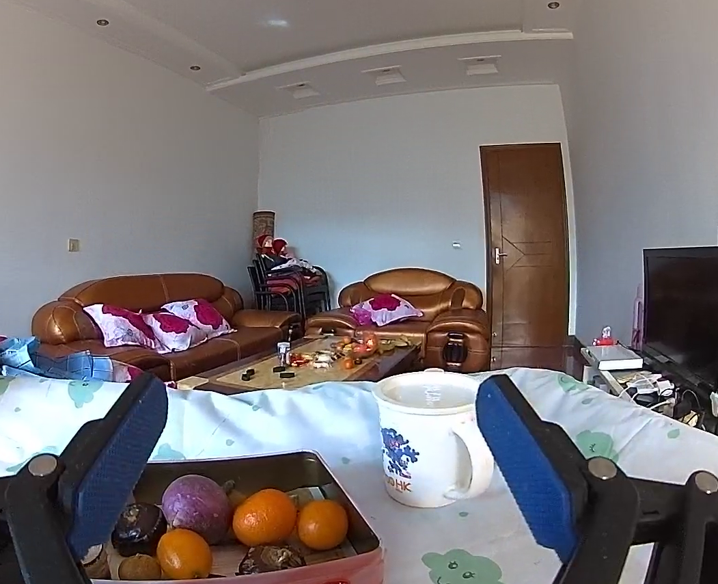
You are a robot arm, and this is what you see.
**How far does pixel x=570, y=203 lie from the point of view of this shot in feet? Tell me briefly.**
Maybe 13.0 feet.

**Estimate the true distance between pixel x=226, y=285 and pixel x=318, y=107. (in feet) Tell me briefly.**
That's roughly 7.7 feet.

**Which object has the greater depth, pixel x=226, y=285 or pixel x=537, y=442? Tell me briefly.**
The more distant is pixel x=226, y=285.

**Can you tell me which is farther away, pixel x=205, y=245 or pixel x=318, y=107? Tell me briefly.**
Pixel x=318, y=107 is the more distant one.

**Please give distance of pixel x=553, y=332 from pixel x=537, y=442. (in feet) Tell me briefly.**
About 14.7 feet apart.

